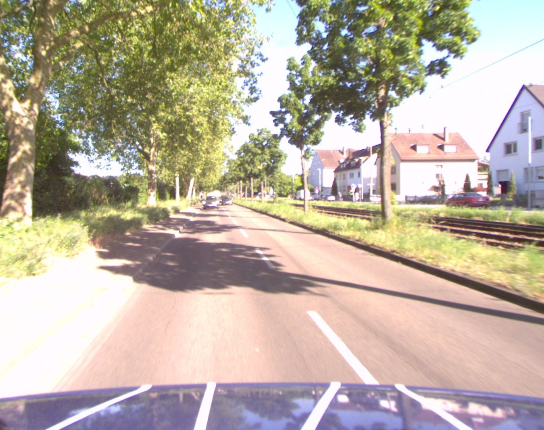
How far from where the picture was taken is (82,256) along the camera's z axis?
28.9 ft

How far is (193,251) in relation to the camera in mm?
10947

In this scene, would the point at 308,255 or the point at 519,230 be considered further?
the point at 519,230

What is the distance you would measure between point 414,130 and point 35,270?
70.7 meters

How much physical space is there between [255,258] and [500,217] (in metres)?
14.8

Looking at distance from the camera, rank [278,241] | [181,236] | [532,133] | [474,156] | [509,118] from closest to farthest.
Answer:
[278,241], [181,236], [532,133], [509,118], [474,156]

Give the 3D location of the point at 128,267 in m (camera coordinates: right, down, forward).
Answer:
(-3.29, 1.19, 7.94)

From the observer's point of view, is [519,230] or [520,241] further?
[519,230]

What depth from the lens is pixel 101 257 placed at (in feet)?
29.3

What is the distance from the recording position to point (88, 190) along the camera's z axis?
2664cm

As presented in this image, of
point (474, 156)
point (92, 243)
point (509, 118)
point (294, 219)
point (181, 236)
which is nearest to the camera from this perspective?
point (92, 243)

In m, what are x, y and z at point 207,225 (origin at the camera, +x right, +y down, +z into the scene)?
(-3.66, 0.58, 19.79)

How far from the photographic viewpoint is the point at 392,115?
12407 millimetres

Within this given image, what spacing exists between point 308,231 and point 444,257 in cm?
745

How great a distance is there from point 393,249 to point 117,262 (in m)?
6.75

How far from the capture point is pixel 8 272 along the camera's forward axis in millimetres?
5762

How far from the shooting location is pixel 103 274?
7.22m

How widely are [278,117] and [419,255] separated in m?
16.7

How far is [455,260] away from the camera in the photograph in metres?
7.77

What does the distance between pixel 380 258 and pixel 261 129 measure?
3415 cm

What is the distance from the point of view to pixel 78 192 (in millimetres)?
24598

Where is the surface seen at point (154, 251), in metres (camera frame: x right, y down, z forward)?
(-3.54, 1.06, 10.43)

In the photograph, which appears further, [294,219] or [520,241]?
[294,219]
